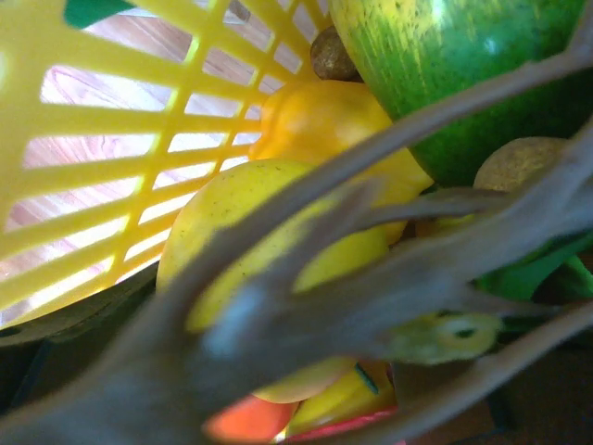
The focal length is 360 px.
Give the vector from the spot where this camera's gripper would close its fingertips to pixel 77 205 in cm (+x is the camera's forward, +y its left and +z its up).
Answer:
(10.6, 14.8, 3.0)

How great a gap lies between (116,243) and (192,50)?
65mm

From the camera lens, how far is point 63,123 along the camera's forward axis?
7.3 cm

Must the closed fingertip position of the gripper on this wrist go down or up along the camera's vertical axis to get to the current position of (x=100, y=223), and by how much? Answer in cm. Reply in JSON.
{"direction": "up", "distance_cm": 1.8}

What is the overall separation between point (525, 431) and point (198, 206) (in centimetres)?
7.9

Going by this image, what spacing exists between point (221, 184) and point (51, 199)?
0.225 meters

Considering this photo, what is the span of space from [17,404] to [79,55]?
6.1 cm

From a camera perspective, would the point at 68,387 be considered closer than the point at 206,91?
Yes

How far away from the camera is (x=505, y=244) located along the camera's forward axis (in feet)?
0.204

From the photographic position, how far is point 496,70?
7.9cm

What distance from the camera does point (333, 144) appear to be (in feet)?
0.468

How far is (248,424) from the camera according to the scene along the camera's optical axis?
14.9cm

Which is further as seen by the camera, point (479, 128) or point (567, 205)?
point (479, 128)

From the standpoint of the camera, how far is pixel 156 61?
89 mm

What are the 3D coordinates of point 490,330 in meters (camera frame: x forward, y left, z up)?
(0.065, -0.036, -0.020)

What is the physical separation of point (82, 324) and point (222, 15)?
0.089 m

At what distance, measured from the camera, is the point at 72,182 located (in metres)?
0.085

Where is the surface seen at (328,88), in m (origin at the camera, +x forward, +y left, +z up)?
(0.149, -0.014, 0.054)

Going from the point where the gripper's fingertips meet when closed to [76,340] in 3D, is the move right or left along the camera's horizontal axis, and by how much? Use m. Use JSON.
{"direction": "left", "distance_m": 0.034}

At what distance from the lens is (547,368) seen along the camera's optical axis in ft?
0.143

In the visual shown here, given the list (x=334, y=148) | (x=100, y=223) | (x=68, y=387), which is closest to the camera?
(x=68, y=387)

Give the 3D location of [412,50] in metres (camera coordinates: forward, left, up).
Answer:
(0.084, -0.028, 0.040)

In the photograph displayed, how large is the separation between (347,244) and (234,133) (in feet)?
0.289

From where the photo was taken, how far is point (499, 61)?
0.256ft

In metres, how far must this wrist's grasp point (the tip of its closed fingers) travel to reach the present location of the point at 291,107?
0.067

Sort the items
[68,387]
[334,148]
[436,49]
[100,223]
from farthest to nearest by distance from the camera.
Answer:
[334,148], [100,223], [436,49], [68,387]
